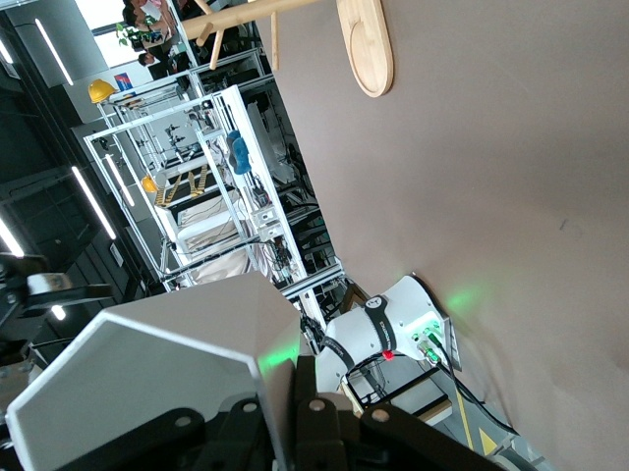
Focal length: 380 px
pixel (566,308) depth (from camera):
0.49 metres
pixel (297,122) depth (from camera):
1.31 metres
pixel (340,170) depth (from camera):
1.10 metres
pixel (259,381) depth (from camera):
0.11 metres
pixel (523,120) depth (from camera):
0.43 metres
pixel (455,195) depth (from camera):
0.62 metres
